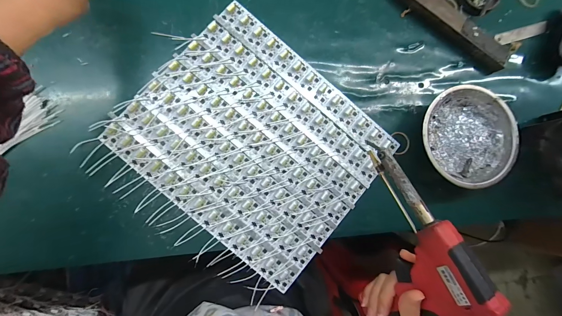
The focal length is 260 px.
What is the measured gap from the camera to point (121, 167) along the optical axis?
31.2 cm

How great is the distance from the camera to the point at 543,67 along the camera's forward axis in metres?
0.413

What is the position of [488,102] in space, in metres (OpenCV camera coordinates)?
(0.274, -0.074, 0.344)

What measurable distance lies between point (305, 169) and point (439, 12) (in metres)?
0.300

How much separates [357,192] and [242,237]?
0.158m

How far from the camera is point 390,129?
0.359m

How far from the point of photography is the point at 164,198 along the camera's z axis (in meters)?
0.315

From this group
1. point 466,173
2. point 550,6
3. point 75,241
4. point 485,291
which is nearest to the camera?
point 485,291

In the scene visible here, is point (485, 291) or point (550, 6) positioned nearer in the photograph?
point (485, 291)

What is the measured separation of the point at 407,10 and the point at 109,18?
402mm

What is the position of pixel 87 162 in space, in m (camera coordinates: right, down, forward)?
(-0.228, 0.005, 0.308)

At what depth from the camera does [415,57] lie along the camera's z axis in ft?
1.222

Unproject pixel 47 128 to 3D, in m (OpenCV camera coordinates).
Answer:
(-0.274, -0.035, 0.306)

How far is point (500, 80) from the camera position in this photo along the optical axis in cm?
40.3

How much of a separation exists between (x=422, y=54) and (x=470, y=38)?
0.067 meters

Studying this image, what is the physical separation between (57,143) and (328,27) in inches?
14.63

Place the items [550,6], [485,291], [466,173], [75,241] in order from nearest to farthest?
[485,291] < [75,241] < [466,173] < [550,6]

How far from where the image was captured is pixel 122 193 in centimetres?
30.9

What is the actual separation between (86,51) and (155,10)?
98 millimetres

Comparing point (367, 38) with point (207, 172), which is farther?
point (367, 38)

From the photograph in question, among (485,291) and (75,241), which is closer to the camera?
(485,291)

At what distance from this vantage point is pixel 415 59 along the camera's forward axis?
371mm

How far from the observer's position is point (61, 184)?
30.6cm
